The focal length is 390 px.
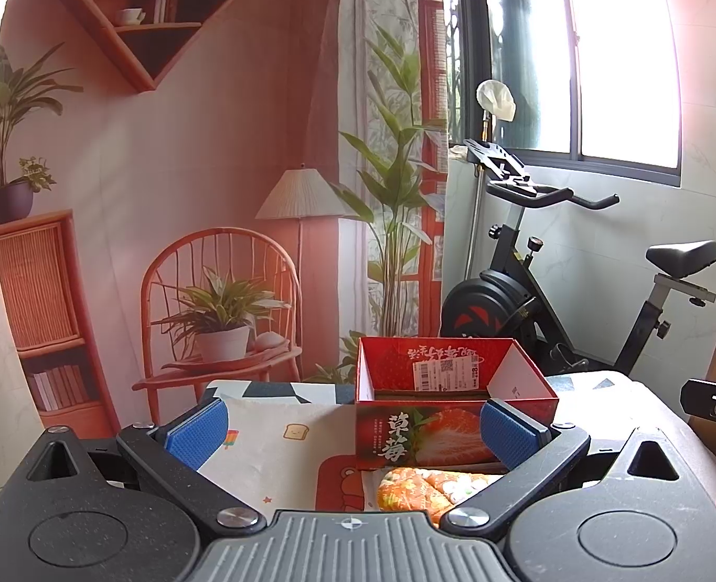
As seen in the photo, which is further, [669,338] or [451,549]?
[669,338]

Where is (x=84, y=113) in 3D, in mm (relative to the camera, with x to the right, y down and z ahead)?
(-574, -385, 617)

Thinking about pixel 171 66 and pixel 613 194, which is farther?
pixel 613 194

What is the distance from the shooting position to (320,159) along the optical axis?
3.114ft

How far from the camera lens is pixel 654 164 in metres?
1.136

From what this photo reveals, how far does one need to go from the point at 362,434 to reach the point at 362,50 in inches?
37.03

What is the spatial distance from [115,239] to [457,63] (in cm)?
178.6

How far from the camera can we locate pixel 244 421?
2.232ft

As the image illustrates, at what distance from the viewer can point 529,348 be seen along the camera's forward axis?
4.298 ft

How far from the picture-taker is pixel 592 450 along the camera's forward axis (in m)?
0.081

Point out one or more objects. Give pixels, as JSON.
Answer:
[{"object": "window", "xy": [622, 54]}]

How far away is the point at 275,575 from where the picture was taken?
0.146ft

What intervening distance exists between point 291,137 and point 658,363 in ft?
4.566

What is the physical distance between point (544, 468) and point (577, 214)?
1539 mm

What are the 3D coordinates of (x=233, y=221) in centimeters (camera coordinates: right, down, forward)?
(-29.0, -16.5, 87.6)

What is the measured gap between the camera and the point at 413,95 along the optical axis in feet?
3.411

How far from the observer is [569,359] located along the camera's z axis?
3.325 feet

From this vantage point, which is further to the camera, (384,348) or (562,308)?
(562,308)
